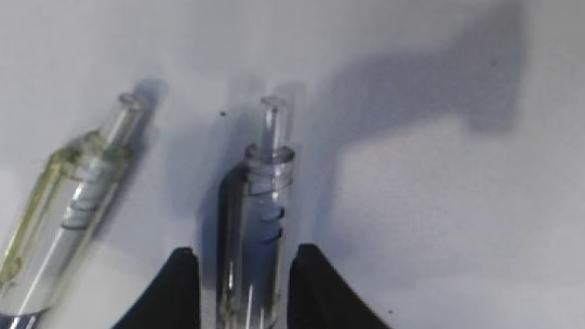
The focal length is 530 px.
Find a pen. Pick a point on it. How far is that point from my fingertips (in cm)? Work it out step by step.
Where the fingertips would meet: pixel (240, 261), depth ≈ 12.1 cm
Pen: pixel (74, 192), depth ≈ 11.2 cm
Ahead = object depth − fingertip depth = 11.2 − 12.1 = -0.9 cm
Right of the fingertips ≈ -3.5 cm
Down from the fingertips ≈ -1.7 cm
Total distance = √(ahead² + right² + down²) = √((-0.9)² + (-3.5)² + (-1.7)²) = 4.0 cm
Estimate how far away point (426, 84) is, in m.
0.114
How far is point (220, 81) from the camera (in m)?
0.112
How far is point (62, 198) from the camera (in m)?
0.112
